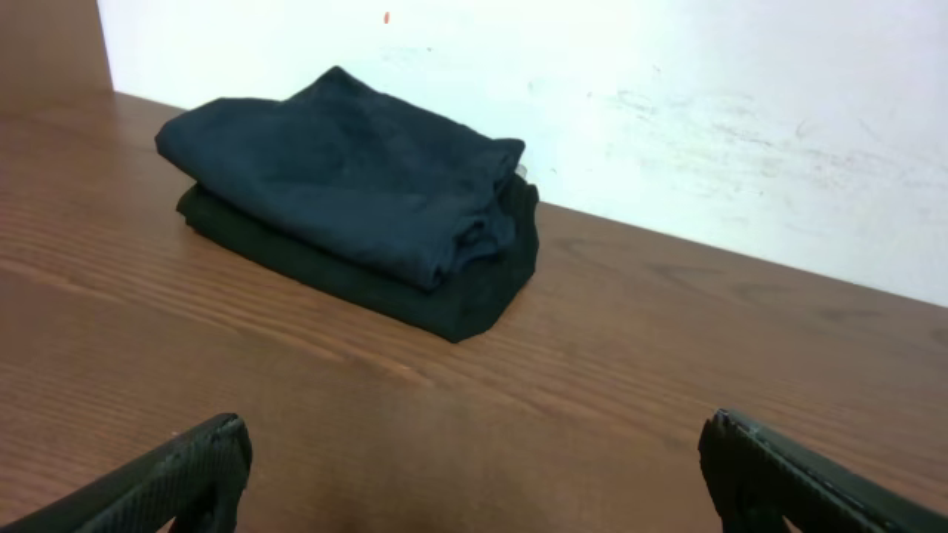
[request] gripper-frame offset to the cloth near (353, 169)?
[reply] 11.2 cm left, 3.9 cm down, 35.4 cm forward.
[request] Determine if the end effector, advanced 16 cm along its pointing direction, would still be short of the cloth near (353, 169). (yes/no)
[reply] Yes.
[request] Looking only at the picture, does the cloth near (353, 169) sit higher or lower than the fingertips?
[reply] Higher.
